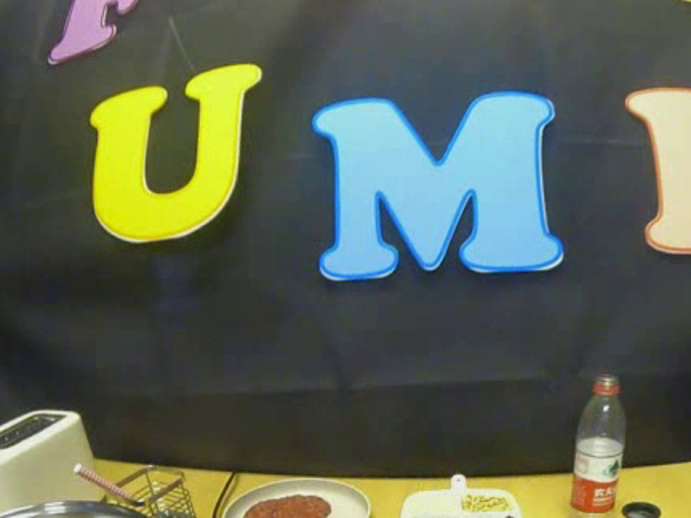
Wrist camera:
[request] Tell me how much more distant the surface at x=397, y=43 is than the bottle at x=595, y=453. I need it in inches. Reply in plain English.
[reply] Estimated 9.8 in.
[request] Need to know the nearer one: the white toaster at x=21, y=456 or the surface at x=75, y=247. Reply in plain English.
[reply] The white toaster at x=21, y=456 sits closer.
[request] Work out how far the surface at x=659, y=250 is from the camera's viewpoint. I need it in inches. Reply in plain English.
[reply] The depth is 25.7 in.
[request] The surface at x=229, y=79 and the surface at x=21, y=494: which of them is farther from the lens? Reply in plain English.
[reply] The surface at x=229, y=79 is farther.
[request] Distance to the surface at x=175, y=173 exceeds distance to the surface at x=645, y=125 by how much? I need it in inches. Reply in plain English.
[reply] About 7.3 in.
